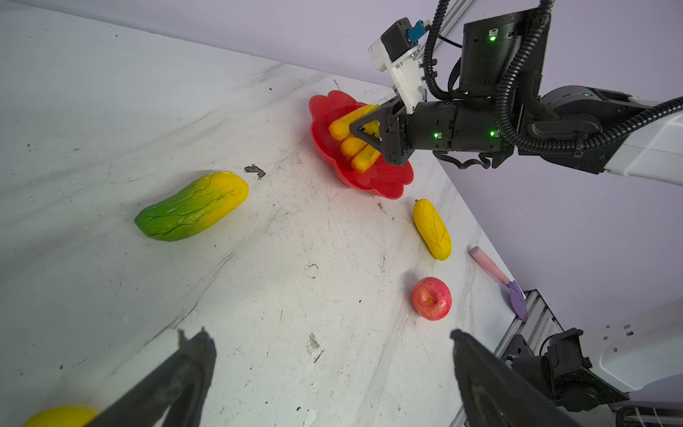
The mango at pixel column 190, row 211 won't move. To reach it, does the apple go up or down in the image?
up

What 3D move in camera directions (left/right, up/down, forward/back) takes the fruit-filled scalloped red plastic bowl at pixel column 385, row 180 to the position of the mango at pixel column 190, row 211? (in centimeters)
left: 26.3; down: 6.1; back: 24.8

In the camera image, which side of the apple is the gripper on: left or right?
left

